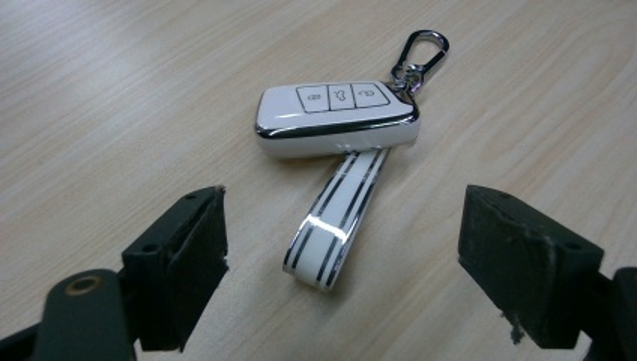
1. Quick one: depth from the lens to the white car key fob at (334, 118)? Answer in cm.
12.5 cm
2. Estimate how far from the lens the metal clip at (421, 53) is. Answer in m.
0.172 m
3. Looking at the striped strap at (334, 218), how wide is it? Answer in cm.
1.8 cm
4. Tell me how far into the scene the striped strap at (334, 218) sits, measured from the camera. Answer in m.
0.115 m
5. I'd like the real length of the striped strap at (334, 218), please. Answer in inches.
2.1 in
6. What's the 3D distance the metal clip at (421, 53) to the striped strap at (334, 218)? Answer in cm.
11.0 cm
